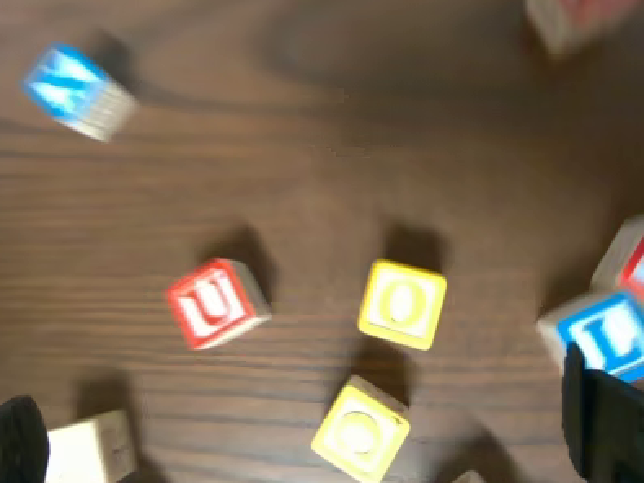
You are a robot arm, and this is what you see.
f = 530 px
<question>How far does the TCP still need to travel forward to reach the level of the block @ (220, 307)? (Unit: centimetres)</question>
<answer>12.5</answer>
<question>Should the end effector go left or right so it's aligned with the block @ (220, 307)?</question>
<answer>left</answer>
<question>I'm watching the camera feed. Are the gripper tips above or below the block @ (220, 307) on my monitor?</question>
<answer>below</answer>
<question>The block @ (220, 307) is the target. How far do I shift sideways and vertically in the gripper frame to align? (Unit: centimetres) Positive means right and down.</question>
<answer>(-3.2, 5.0)</answer>
